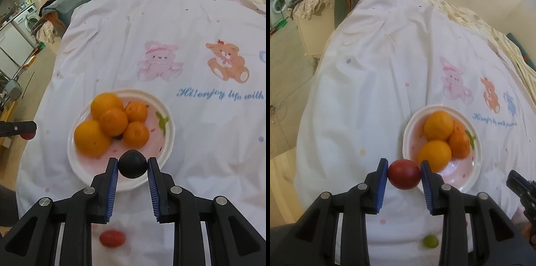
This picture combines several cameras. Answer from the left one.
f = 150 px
Distance (the pink rabbit located at <158, 61>, the small dark round fruit located at <133, 163>)	28.5 cm.
the small dark round fruit located at <133, 163> measured width	2.4 cm.
the plate located at <169, 133> depth value	23.2 cm.
farther from viewpoint the red oval fruit located at <112, 238> vs the pink rabbit located at <158, 61>	The pink rabbit.
